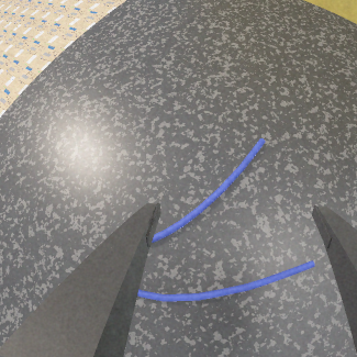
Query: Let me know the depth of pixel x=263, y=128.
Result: Its depth is about 29.4 centimeters.
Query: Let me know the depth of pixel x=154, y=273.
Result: Its depth is about 24.8 centimeters.
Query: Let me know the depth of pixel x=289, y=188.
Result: Its depth is about 26.3 centimeters.
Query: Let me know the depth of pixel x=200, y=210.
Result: Its depth is about 26.0 centimeters.
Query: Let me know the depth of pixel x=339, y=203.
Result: Its depth is about 24.9 centimeters.
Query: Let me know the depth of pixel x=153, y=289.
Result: Its depth is about 24.2 centimeters.
